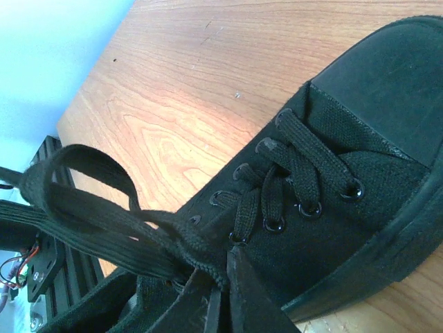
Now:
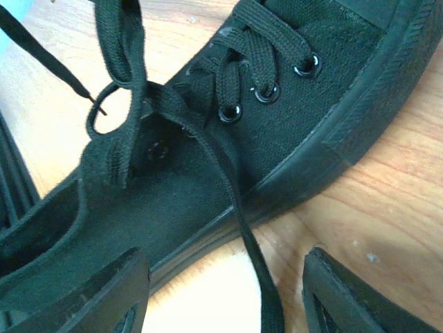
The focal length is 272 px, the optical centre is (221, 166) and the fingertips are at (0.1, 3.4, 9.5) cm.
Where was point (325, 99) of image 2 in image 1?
[369, 224]
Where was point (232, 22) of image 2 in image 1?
[276, 134]
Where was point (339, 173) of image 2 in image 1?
[384, 286]
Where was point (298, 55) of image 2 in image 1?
[341, 182]
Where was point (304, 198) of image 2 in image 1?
[348, 303]
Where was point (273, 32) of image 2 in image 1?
[316, 156]
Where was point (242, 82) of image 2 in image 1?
[286, 198]
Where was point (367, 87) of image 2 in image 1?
[411, 220]
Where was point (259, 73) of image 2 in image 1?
[303, 192]
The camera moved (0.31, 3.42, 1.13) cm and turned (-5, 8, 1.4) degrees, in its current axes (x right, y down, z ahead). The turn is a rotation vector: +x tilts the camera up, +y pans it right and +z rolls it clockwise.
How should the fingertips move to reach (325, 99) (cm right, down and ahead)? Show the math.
Match in image 1: (369, 224)
Lens distortion: small
Corrected for the turn = (369, 224) rotated by (5, -8, -1.4) degrees = (322, 194)
Parallax in y = 194 - 99 = 95 px
Pixels from centre = 194 - 166 = 28 px
Depth = (focal length * move down - pixels from centre * move ahead) / parallax = (272 * 3.42 - 28 * 1.13) / 95 = (930.24 - 31.64) / 95 = 898.6 / 95 = 9.5 cm
Right of the camera = (x - centre x) * depth / focal length = (325 - 221) * 9.5 / 272 = 3.6 cm
Down from the camera = (y - centre y) * depth / focal length = (99 - 166) * 9.5 / 272 = -2.3 cm
From the fingertips = (right, down, depth) - fingertips = (3.6, -2.3, 9.5) - (0.1, 3.4, 9.5) = (3.5, -5.7, 0.0) cm
If I closed now, would that point be between the fingertips? no
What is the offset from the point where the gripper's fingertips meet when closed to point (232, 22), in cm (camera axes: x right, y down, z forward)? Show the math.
Match in image 1: (276, 134)
Lens distortion: small
Corrected for the turn = (276, 134) rotated by (5, -8, -1.4) degrees = (237, 110)
Parallax in y = 110 - 22 = 88 px
Pixels from centre = 110 - 166 = -56 px
Depth = (focal length * move down - pixels from centre * move ahead) / parallax = (272 * 3.42 - (-56) * 1.13) / 88 = (930.24 - (-63.28)) / 88 = 993.52 / 88 = 11.3 cm
Right of the camera = (x - centre x) * depth / focal length = (232 - 221) * 11.3 / 272 = 0.5 cm
Down from the camera = (y - centre y) * depth / focal length = (22 - 166) * 11.3 / 272 = -6.0 cm
From the fingertips = (right, down, depth) - fingertips = (0.5, -6.0, 11.3) - (0.1, 3.4, 9.5) = (0.4, -9.4, 1.8) cm
If I closed now, would that point be between the fingertips? no
